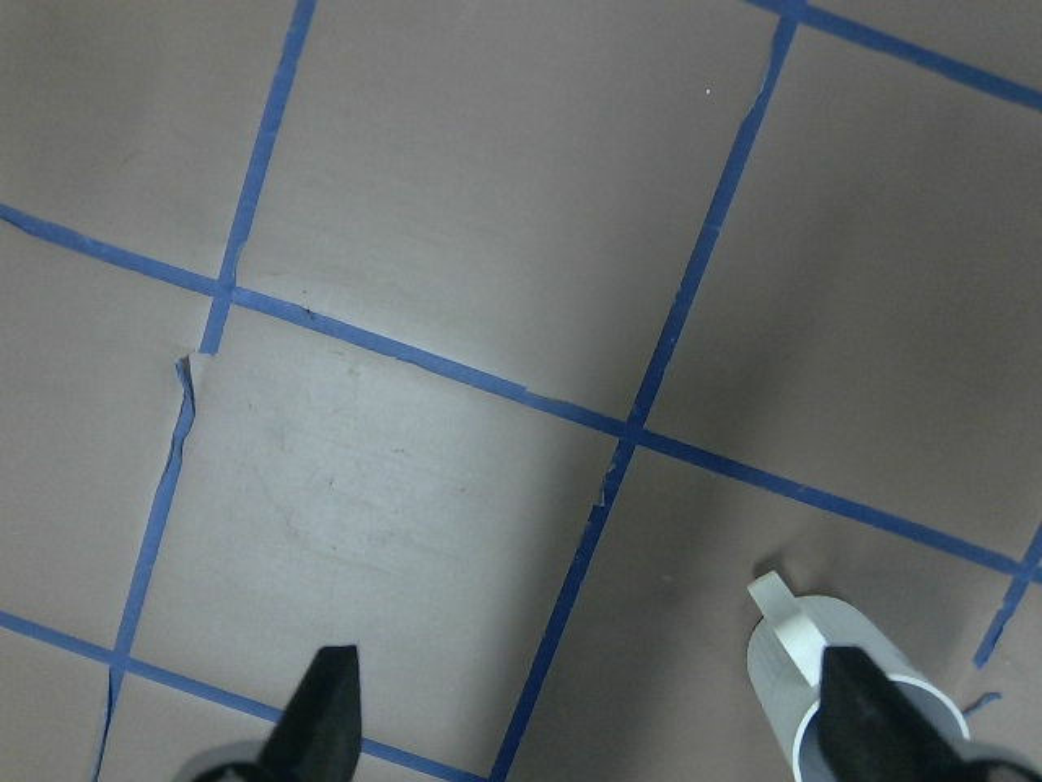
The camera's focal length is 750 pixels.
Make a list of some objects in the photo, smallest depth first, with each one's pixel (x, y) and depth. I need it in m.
- white mug: [785, 649]; 0.359 m
- blue tape: [54, 233]; 0.414 m
- blue tape: [35, 631]; 0.455 m
- blue tape: [186, 685]; 0.458 m

